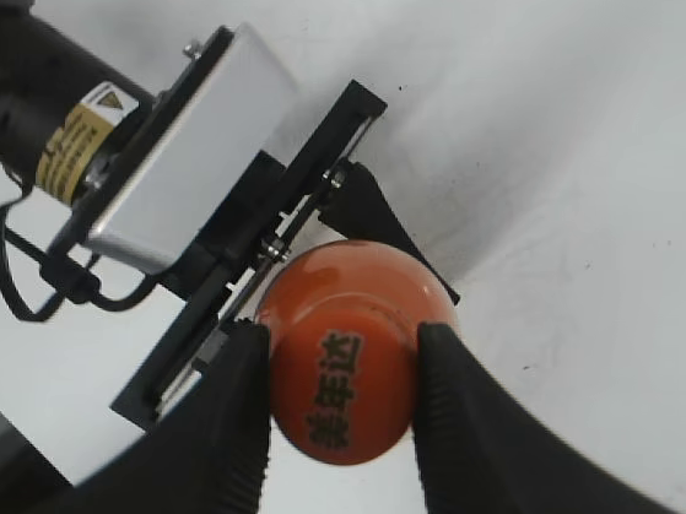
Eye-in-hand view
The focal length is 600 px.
Estimate the distance from the camera to the spot at <393, 168>. -> 35 centimeters
Find the real distance, not the image one, between the spot at <506, 488> and the spot at <584, 212>. -> 30 centimeters
Is the spot at <584, 212> in front of the spot at <506, 488>, as seen from the camera? Reply YES or NO. -> NO
Quick one: the spot at <136, 290> or the spot at <473, 233>, which is farther out from the camera? -> the spot at <473, 233>
Compute the depth of the spot at <96, 22> in camera coordinates. -> 36 centimeters
The spot at <136, 290> and the spot at <393, 168>: distance? -> 17 centimeters
What is the true 3D distance from the spot at <473, 233> to the spot at <96, 22>? -> 26 centimeters
depth from camera for the spot at <84, 437> -> 36 centimeters
